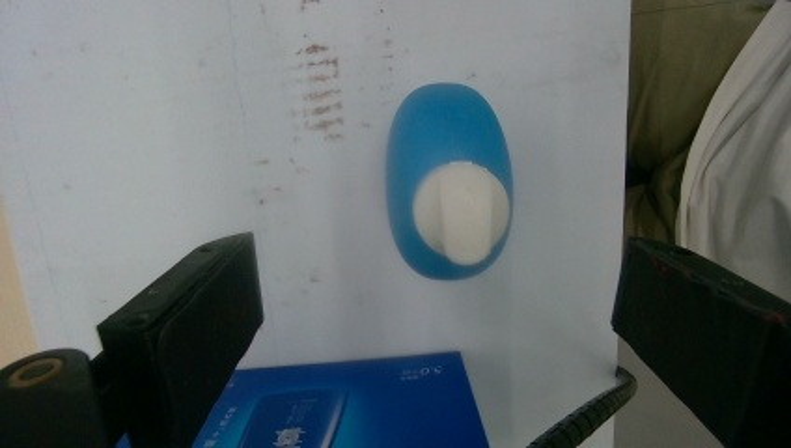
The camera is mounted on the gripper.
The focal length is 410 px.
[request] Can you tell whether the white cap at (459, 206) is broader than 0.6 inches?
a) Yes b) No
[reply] a) Yes
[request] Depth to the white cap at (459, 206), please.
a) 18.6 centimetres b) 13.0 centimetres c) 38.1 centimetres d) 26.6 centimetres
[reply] b) 13.0 centimetres
